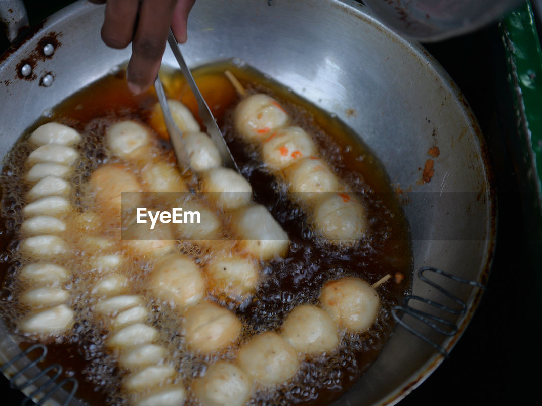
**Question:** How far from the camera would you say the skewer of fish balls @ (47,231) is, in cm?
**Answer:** 49.8 centimetres

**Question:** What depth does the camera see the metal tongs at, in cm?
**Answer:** 55.3 centimetres

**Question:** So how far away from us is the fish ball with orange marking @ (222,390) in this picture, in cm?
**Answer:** 44.0 centimetres

